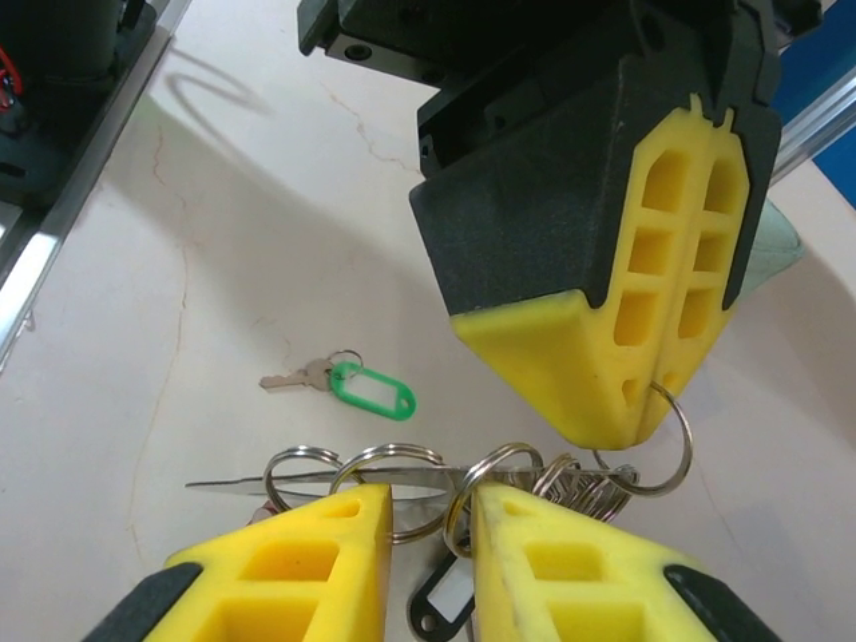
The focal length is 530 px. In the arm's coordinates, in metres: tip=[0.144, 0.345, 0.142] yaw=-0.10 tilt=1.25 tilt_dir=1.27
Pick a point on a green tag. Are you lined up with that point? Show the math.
Green tag: pixel (364, 388)
Spot straight below the gripper: (235, 635)
Offset right in the picture ~ 0.037 m
Offset up in the picture ~ 0.113 m
Picture right, in the arm's axes = (cos(yaw), sin(yaw)) = (cos(-0.10), sin(-0.10)) = (0.995, -0.100)
Picture up, in the arm's axes = (-sin(yaw), cos(yaw)) = (0.100, 0.995)
Move = offset right * picture right + offset up * picture up = 0.037 * (0.995, -0.100) + 0.113 * (0.100, 0.995) = (0.048, 0.109) m
Goal = tip + move = (0.144, 0.345) + (0.048, 0.109) = (0.192, 0.454) m
Length of the move = sqrt(0.048**2 + 0.109**2) = 0.119 m
Lined up (within 0.02 m)? 0.119 >= 0.02, so no
